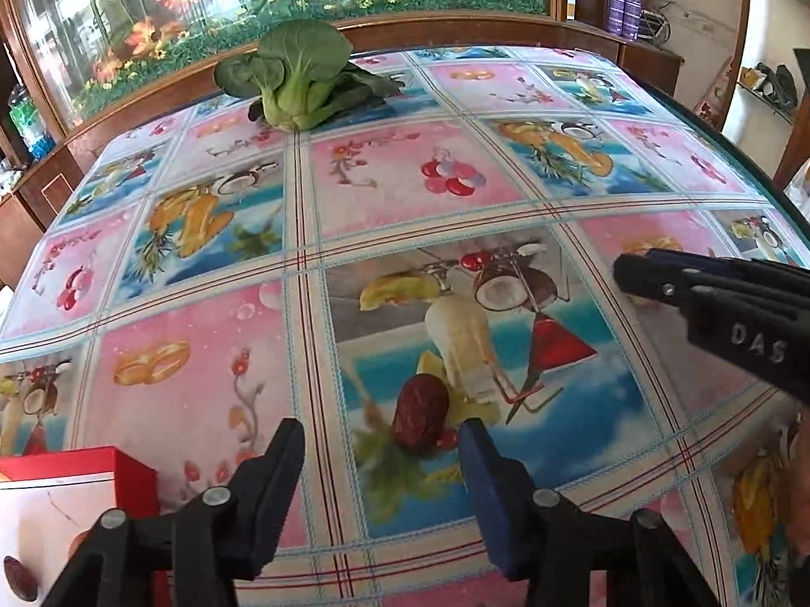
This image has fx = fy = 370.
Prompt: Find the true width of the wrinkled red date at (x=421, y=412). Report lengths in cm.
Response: 1.8cm

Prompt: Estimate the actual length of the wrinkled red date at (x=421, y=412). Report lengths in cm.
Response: 2.8cm

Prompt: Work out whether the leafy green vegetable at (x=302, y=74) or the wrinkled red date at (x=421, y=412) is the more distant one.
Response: The leafy green vegetable

